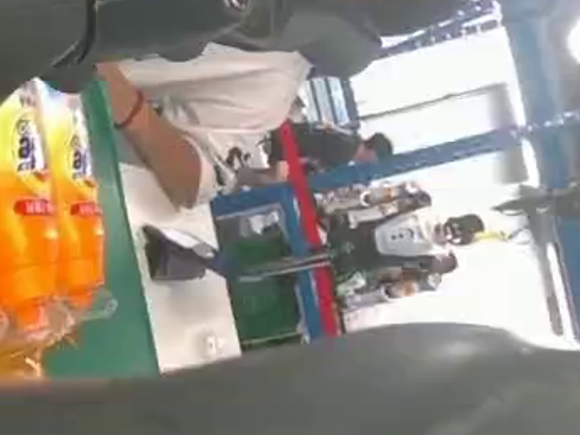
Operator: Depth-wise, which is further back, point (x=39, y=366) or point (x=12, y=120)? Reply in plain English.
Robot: Of the pair point (x=39, y=366) and point (x=12, y=120), the one farther out is point (x=39, y=366).
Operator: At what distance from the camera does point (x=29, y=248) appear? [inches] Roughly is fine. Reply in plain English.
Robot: From where the picture was taken, point (x=29, y=248) is about 20 inches away.
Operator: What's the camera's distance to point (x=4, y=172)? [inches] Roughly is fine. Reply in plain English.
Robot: Point (x=4, y=172) sits 19 inches from the camera.
